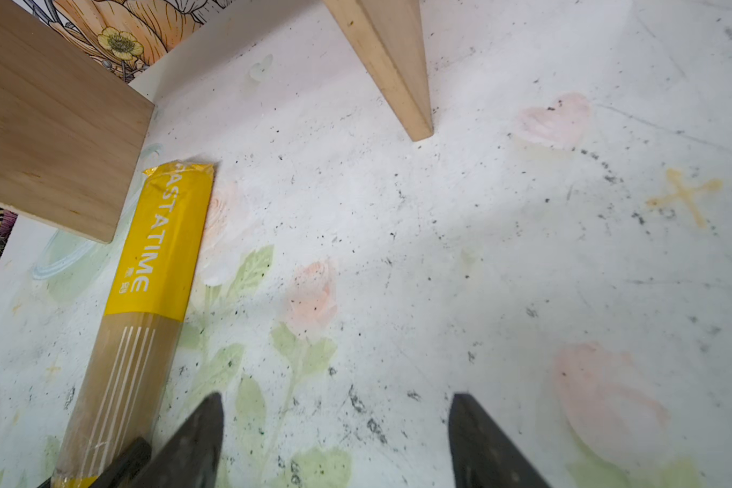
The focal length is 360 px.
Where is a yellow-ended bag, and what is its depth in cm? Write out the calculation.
Location: (143, 313)
Edges: (99, 326), (175, 350)
Apparent size = √((175 - 99)² + (350 - 326)²) = 80 px
True size ≈ 6.0 cm
Depth = focal length · true size / apparent size = 360 · 6.0 / 80 = 27.0 cm
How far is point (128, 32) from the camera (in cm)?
57.2
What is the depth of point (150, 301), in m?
0.283
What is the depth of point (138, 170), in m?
0.461
